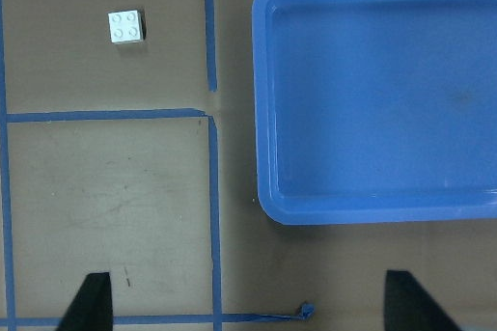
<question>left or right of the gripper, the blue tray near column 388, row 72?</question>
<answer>right</answer>
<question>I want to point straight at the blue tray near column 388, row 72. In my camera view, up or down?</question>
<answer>up</answer>
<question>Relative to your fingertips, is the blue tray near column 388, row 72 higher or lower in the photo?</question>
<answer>higher</answer>
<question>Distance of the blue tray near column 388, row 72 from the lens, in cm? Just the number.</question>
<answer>50.2</answer>
